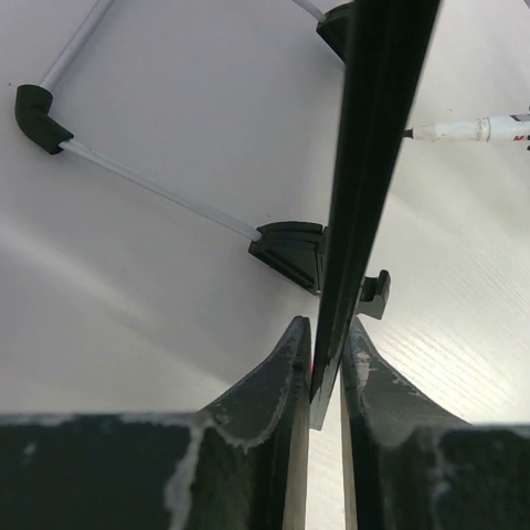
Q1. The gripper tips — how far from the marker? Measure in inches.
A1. 4.2 in

